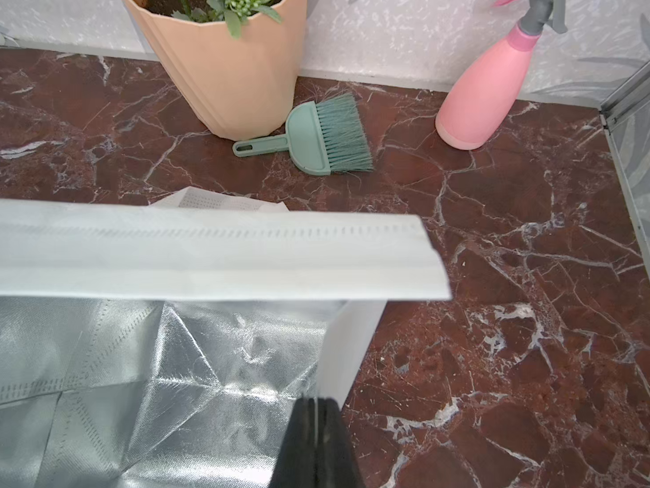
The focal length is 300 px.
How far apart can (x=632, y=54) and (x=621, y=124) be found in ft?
0.358

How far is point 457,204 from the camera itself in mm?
432

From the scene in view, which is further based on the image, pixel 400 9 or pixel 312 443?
pixel 400 9

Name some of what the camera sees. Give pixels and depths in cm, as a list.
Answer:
- green hand brush (321, 138): 44.0 cm

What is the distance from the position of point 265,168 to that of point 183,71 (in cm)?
15.0

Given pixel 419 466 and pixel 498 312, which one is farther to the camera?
pixel 498 312

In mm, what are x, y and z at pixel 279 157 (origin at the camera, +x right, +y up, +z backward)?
(-68, 119, -436)

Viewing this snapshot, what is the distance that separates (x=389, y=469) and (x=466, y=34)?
0.557m

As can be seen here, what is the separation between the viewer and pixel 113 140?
16.76 inches

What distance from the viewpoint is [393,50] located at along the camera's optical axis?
488mm

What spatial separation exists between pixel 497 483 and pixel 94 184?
1.945 ft

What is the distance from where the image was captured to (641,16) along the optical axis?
0.425 metres

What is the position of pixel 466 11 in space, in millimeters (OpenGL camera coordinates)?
(201, 311, -432)

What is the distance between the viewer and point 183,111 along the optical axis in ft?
1.480

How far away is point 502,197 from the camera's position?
0.441 m

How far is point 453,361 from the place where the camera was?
0.361 metres

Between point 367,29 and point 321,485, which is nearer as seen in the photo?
point 321,485

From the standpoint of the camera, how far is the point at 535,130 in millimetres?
486
